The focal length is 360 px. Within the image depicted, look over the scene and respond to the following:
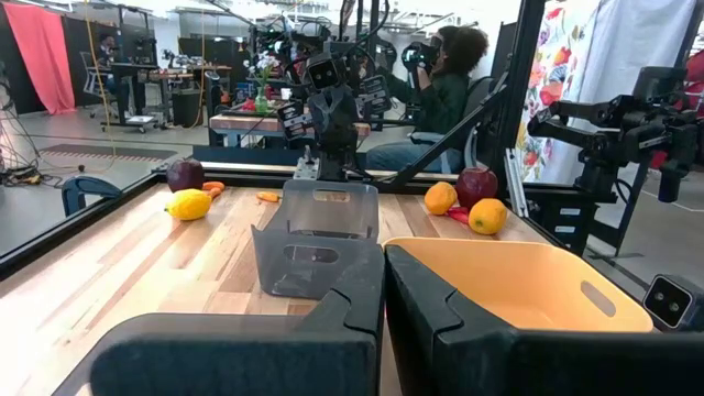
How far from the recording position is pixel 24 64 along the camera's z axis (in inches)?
170.04

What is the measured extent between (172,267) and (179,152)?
425.3 centimetres

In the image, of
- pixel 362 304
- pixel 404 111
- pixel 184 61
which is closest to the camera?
pixel 362 304

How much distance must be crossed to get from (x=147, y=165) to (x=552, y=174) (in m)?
4.04

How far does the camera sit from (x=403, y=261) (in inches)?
3.58

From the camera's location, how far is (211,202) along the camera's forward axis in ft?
2.15

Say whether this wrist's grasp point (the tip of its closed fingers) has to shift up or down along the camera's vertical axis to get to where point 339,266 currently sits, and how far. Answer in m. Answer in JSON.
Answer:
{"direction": "down", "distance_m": 0.051}

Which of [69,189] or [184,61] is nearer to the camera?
[69,189]

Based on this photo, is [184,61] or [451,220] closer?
[451,220]

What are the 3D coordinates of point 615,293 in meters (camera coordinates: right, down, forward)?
(0.237, 0.084, 0.320)

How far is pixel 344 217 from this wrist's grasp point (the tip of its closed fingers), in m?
0.40

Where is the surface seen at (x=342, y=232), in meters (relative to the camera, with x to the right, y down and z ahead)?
(-0.016, 0.045, 0.509)

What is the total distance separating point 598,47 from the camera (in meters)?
2.70

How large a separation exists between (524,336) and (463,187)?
0.67m

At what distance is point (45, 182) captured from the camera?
3.20m

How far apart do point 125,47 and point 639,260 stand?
586.6 cm

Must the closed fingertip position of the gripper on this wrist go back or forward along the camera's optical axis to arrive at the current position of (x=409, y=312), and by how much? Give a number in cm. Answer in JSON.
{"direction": "back", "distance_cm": 3.5}

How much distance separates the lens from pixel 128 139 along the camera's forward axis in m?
4.63

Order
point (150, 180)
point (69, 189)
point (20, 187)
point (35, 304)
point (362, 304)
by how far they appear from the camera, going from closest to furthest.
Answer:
1. point (362, 304)
2. point (35, 304)
3. point (69, 189)
4. point (150, 180)
5. point (20, 187)

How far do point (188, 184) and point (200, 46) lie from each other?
4.79 meters

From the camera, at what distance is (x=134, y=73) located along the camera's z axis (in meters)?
4.57

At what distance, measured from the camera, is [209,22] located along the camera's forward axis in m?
4.56

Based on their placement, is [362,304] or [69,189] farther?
[69,189]

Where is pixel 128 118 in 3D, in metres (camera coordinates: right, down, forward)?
(-3.175, -1.165, 4.963)

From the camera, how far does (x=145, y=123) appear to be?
5.06 m

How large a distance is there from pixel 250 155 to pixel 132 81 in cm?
416.9

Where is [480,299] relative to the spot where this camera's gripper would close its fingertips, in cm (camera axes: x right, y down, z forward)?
(12.6, 8.7, 27.4)
